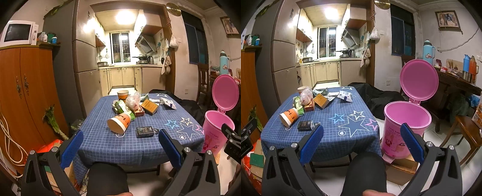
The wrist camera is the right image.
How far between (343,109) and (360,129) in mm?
164

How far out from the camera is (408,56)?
5.245 feet

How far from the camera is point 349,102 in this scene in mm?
516

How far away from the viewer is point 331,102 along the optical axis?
513 mm

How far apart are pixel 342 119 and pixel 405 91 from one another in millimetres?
370

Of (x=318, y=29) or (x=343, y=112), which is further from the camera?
(x=318, y=29)

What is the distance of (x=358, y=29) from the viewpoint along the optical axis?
6.191 ft

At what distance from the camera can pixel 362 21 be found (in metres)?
1.387

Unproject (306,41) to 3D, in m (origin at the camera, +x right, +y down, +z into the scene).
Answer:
(-1.965, -2.056, 2.315)

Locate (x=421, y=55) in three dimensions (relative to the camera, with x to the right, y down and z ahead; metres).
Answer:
(1.339, -1.014, 1.624)

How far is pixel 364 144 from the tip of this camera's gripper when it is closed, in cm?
21.4

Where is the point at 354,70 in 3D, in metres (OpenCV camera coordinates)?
(-0.157, -0.558, 1.721)

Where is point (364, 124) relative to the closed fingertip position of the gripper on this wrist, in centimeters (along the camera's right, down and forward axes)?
(0.7, 6.0, 22.2)

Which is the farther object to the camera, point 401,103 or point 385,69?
point 385,69

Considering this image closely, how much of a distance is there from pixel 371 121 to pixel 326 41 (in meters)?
3.697

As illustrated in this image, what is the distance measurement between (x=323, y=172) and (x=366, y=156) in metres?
0.561

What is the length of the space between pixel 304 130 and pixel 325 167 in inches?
19.79

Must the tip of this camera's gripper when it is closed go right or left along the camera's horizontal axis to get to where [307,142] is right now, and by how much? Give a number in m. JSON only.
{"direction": "left", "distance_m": 0.054}

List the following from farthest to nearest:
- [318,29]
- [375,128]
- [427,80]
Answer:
[318,29], [427,80], [375,128]

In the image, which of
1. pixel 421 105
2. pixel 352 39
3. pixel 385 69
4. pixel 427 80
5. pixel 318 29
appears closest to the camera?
pixel 427 80

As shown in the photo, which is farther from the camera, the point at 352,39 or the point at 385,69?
the point at 352,39

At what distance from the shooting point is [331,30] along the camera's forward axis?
2696 mm

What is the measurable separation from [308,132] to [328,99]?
0.236m

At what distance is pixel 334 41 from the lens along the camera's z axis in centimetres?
297.2

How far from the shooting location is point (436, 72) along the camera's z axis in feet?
1.098

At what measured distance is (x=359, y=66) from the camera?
1.715 m

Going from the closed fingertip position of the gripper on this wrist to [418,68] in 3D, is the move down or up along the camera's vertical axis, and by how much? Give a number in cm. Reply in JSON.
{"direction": "up", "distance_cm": 19.8}
